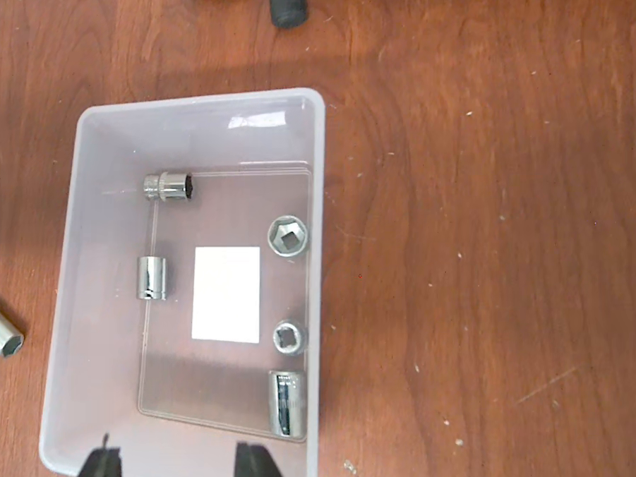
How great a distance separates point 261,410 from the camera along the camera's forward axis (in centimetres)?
23.8

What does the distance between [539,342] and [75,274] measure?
20.2 cm

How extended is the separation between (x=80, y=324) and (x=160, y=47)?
17.3 centimetres

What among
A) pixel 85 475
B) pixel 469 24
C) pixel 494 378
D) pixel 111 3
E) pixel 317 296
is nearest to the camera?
pixel 85 475

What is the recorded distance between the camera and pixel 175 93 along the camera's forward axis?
0.898 feet

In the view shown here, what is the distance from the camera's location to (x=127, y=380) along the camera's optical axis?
234mm

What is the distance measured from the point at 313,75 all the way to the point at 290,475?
187mm

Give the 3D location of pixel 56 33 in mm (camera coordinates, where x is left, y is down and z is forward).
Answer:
(182, -135, 292)

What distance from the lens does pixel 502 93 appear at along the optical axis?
0.844ft

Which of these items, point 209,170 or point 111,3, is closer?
point 209,170

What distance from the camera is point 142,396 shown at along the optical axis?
0.800 feet

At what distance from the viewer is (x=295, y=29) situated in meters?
0.271

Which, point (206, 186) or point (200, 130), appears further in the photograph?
point (206, 186)

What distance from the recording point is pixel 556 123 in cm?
25.4

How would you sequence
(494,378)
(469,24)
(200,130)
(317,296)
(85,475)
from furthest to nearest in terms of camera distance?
(469,24), (494,378), (200,130), (317,296), (85,475)

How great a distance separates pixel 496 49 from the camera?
26.1 cm

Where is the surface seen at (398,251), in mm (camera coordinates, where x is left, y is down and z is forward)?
(-34, 5, 249)

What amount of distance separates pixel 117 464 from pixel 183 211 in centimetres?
18.2

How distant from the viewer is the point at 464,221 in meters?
0.249

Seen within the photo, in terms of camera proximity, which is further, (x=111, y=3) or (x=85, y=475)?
(x=111, y=3)

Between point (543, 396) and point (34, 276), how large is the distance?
0.877 ft

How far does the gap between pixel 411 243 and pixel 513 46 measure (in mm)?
102

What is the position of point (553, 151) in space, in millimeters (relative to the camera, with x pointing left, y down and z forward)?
(-100, -38, 252)
